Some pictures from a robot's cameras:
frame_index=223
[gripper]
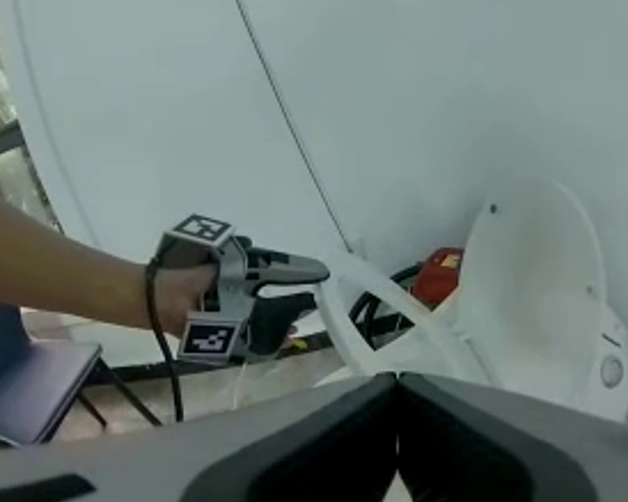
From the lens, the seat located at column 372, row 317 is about 129.1 cm away.
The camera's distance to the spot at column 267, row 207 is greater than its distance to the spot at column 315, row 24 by 27.2 cm.
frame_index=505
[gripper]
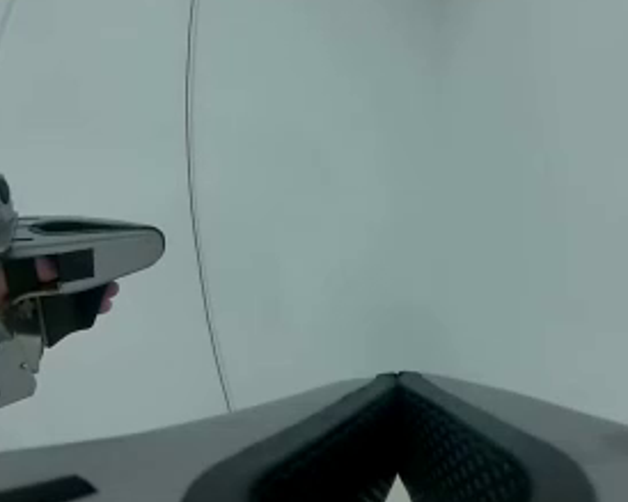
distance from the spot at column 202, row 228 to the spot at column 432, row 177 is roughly 78.8 cm
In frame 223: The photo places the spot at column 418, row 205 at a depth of 114.7 cm.
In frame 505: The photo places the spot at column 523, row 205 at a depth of 72.9 cm.
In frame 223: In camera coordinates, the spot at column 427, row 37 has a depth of 89.2 cm.
